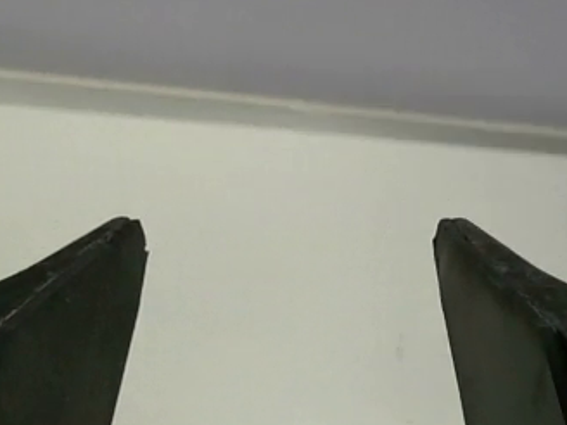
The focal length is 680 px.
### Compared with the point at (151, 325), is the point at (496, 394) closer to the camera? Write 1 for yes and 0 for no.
1

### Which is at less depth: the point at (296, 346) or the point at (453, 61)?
The point at (296, 346)

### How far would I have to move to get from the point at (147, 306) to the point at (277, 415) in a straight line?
Approximately 11.2 centimeters

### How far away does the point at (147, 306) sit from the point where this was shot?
Approximately 46.2 centimeters

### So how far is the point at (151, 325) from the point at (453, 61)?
Approximately 33.8 centimeters

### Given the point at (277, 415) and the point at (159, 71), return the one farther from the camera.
The point at (159, 71)

